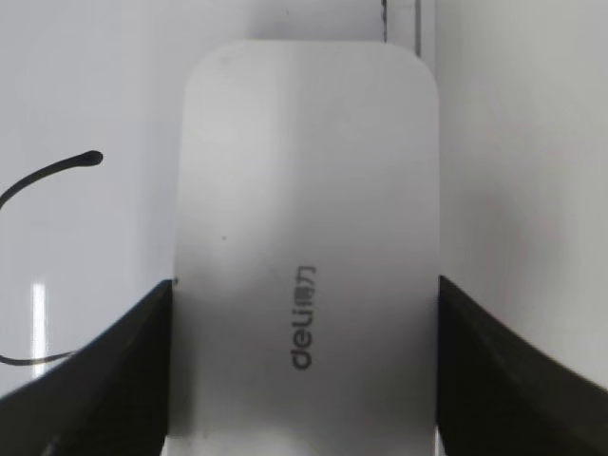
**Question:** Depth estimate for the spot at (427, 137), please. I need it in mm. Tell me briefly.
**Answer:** The depth is 107 mm.

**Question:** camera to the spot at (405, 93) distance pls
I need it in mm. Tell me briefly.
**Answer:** Estimated at 109 mm.

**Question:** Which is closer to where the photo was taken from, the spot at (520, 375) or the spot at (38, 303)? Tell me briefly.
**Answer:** That's the spot at (520, 375).

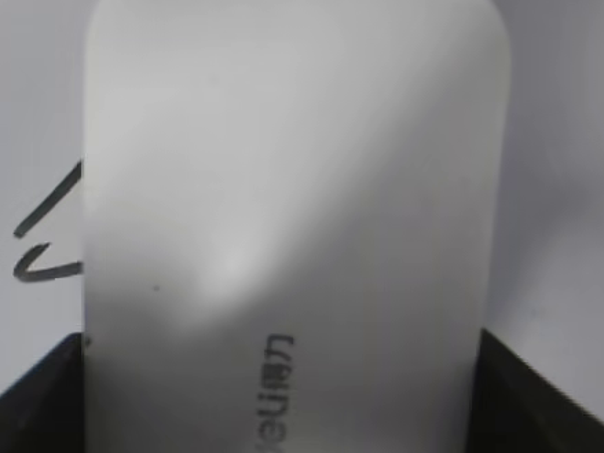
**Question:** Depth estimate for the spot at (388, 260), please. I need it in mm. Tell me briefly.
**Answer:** The depth is 95 mm.

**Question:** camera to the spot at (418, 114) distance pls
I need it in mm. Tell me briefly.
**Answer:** Estimated at 92 mm.

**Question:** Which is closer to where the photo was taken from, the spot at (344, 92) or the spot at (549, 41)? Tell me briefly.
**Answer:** That's the spot at (344, 92).

